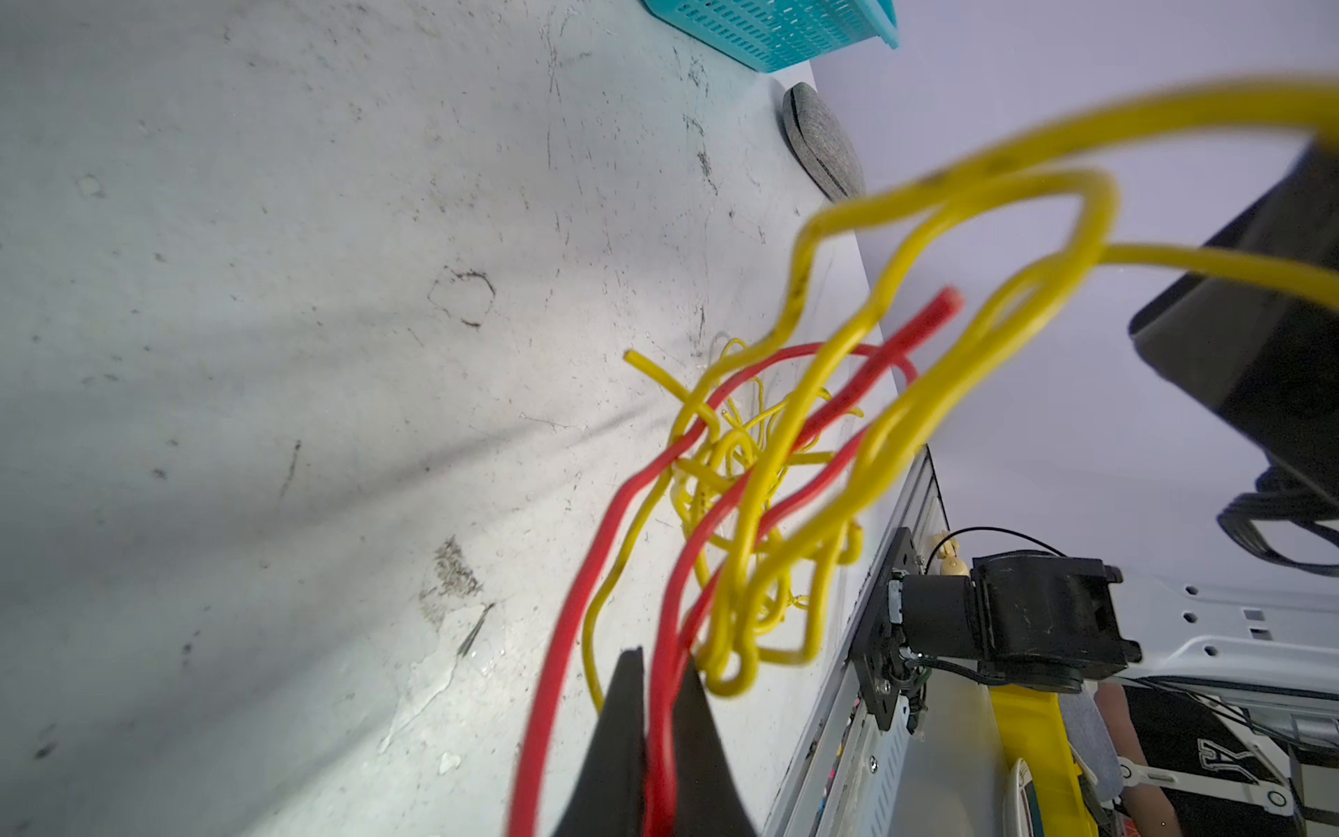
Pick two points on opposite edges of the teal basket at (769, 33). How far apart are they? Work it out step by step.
Actual size ≈ 15.3 cm
Edges: (692, 35), (897, 35)
Apparent size = 897 - 692 = 205 px
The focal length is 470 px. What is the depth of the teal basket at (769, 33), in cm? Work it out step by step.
Distance from the camera = focal length · actual size / apparent size = 470 · 15.3 / 205 = 35.1 cm
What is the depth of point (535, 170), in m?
0.197
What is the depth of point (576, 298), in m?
0.202
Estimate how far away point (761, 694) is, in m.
0.254
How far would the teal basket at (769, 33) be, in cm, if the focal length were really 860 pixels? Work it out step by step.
Distance from the camera = focal length · actual size / apparent size = 860 · 15.3 / 205 = 64.2 cm
